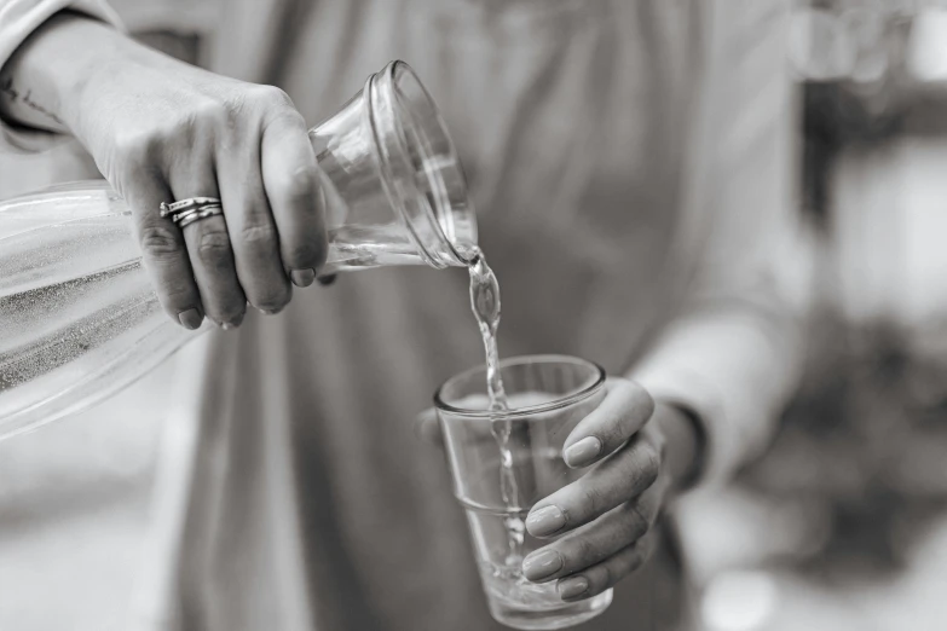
how long the stacked silver ring in real life 2.1 cm
Say the depth of the stacked silver ring. 46.8 cm
